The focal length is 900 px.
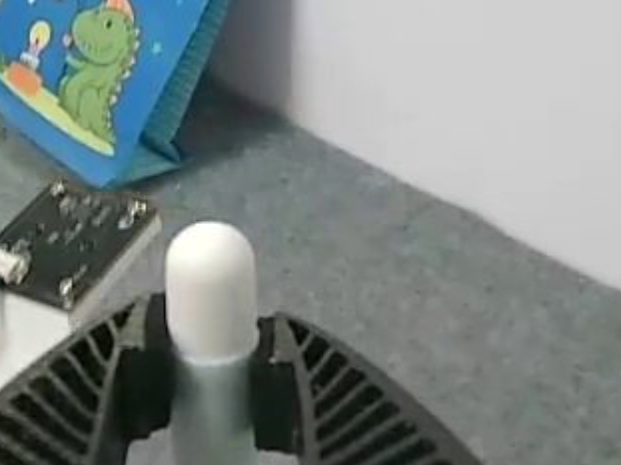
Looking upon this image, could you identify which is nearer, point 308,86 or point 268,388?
point 268,388

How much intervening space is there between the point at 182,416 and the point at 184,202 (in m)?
0.510

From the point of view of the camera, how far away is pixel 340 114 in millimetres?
680

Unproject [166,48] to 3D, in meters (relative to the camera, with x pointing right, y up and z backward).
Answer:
(-0.104, 0.132, -0.637)

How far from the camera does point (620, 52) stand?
508 millimetres

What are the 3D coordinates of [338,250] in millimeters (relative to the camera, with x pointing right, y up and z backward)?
(18, -12, -593)

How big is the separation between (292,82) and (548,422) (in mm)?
329

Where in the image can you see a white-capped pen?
(214, 282)

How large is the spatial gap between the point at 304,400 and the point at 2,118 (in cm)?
65.3

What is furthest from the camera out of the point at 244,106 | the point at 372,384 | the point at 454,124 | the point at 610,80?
the point at 244,106

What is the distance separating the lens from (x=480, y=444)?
1.603 ft

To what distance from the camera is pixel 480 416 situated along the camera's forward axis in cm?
50.0

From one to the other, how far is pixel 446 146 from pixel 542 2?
13.2 centimetres

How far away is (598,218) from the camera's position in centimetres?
57.2

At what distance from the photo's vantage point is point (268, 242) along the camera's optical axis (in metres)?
0.599

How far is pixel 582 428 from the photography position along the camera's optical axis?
19.54 inches

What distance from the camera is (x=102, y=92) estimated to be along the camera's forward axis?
26.17 inches

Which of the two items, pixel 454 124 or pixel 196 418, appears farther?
pixel 454 124
